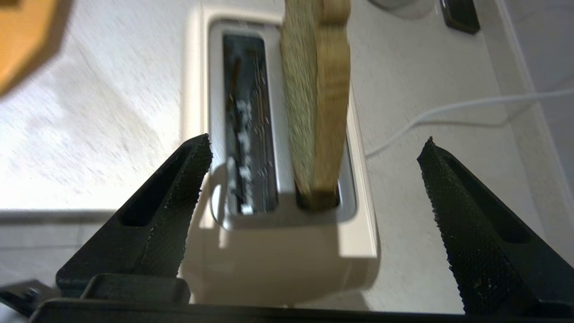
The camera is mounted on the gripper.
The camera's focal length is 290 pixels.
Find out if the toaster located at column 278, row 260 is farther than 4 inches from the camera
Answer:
Yes.
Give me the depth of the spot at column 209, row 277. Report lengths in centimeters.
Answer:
15.9 centimeters.
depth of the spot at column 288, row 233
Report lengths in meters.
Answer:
0.178 meters.
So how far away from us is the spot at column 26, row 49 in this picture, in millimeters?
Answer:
312 millimeters.
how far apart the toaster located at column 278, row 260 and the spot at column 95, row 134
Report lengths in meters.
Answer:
0.249 meters.
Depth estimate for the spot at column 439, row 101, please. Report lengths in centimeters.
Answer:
50.5 centimeters.
